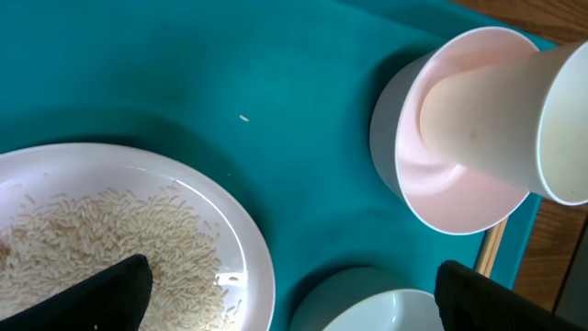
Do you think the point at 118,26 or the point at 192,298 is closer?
the point at 118,26

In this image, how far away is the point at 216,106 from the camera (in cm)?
17.1

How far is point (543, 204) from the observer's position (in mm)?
275

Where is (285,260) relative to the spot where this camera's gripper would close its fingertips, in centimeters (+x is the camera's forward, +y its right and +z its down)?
(10.9, -0.6, 3.1)

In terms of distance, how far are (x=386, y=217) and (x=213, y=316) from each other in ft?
0.45

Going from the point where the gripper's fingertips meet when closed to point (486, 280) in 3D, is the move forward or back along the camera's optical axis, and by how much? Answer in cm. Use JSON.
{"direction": "back", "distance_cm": 1.9}

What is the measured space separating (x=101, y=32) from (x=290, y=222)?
0.15 metres

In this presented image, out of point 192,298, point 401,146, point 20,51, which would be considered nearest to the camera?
point 20,51

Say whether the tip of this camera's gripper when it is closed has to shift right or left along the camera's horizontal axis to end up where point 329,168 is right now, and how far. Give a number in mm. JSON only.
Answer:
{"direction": "right", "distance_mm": 24}

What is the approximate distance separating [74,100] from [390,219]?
0.21m

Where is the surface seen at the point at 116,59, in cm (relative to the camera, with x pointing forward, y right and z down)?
(15.1, -9.2, -5.5)

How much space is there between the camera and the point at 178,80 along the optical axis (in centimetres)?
16.2

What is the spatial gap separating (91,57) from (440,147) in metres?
0.20

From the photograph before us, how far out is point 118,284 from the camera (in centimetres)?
7.8

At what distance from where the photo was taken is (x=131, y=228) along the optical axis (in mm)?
164

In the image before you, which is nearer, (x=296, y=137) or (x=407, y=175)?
(x=296, y=137)

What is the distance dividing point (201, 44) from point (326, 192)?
118 mm

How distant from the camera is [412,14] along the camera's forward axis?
0.19m

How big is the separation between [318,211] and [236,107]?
0.09 metres

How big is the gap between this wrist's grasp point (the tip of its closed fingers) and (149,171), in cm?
10.5

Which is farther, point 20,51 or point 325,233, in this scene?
point 325,233

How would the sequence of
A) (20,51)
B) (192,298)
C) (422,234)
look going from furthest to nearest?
(422,234)
(192,298)
(20,51)

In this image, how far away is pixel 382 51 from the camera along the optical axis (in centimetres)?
19.3

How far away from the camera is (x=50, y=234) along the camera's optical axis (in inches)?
5.98

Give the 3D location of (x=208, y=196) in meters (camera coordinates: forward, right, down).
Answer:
(0.173, -0.050, 0.017)

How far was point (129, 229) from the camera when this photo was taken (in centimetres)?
16.3

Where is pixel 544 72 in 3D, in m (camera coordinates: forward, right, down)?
(0.127, 0.107, -0.041)
